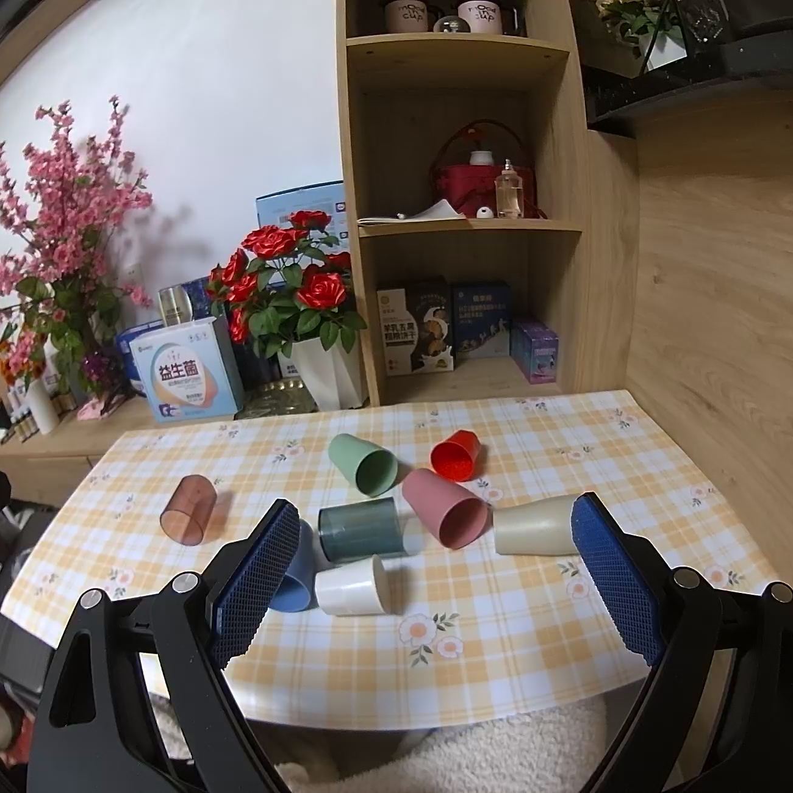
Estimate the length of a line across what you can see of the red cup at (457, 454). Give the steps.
True span ~ 6.9 cm
Edge pixels: (433, 448), (476, 460)
Span in the image = sqrt((476 - 433)**2 + (460 - 448)**2) = 45 px
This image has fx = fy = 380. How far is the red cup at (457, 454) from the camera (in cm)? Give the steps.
Distance = focal length * true span / span in the image = 380 * 6.9 / 45 = 58.3 cm
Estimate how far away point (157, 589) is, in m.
0.356
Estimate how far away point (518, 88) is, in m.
0.662
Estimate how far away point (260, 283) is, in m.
0.560
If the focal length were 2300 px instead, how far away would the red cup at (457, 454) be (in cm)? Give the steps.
Distance = focal length * true span / span in the image = 2300 * 6.9 / 45 = 352.7 cm
